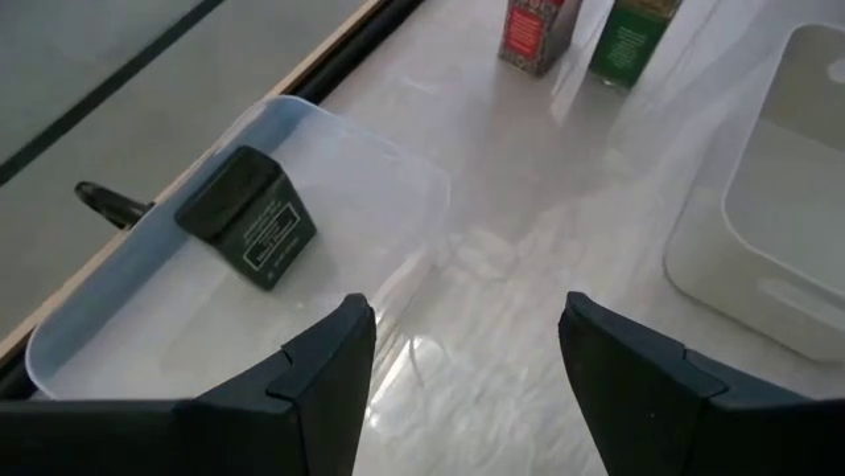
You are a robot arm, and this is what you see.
gripper opening for the black boxy spice - 6 cm.
